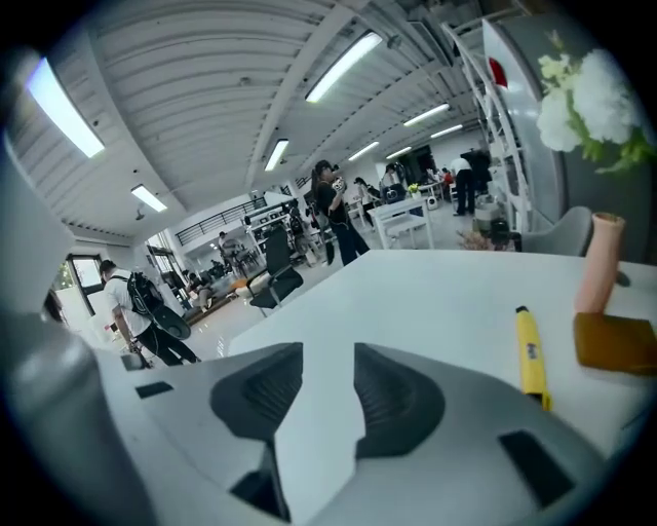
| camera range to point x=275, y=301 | 1.4 m |
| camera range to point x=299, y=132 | 2.7 m |
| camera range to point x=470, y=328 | 0.2 m |
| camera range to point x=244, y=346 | 0.3 m |
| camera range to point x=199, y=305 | 3.4 m |
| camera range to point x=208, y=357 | 1.6 m |
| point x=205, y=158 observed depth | 2.0 m |
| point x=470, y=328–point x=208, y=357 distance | 2.6 m |
